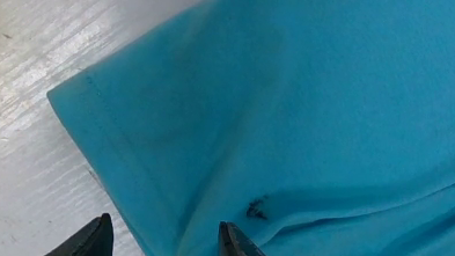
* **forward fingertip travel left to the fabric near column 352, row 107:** 6.6 centimeters
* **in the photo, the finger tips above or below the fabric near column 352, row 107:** below
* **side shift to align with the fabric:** right: 7.8 centimeters
